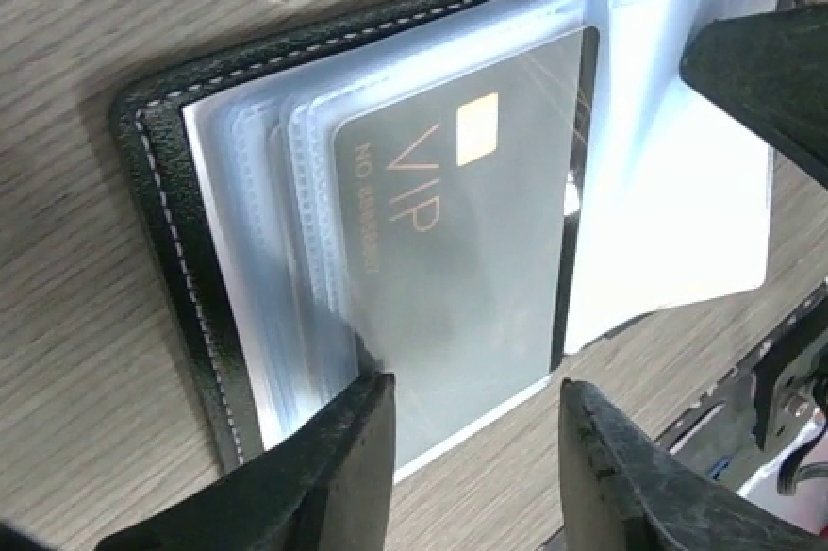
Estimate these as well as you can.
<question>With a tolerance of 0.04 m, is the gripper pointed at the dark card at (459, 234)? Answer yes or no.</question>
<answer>yes</answer>
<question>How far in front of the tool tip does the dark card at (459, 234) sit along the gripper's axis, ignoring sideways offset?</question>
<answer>The dark card at (459, 234): 0.018 m.</answer>
